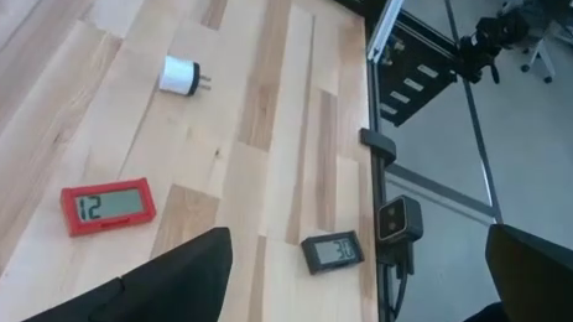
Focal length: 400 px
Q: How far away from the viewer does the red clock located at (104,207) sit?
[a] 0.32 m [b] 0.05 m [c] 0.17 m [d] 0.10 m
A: a
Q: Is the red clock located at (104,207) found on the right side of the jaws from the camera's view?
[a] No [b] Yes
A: a
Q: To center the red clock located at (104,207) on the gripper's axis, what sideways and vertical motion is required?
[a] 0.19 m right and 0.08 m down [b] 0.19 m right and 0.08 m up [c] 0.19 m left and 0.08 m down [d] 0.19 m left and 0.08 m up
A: c
